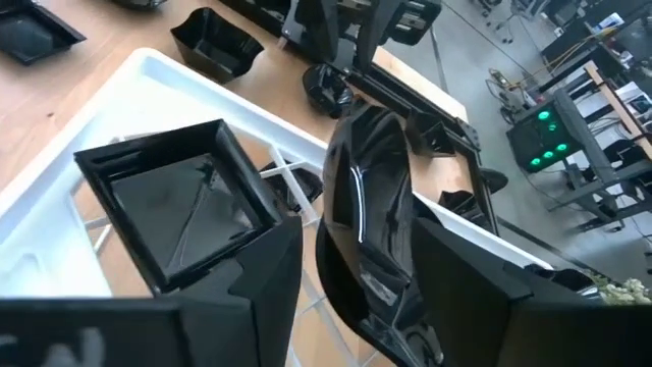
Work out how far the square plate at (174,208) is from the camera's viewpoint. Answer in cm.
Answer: 13.4 cm
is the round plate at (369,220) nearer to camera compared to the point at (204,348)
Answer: no
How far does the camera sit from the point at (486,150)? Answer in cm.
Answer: 295.2 cm
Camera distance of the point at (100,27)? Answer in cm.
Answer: 33.3 cm
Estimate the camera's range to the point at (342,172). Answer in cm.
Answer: 12.2 cm
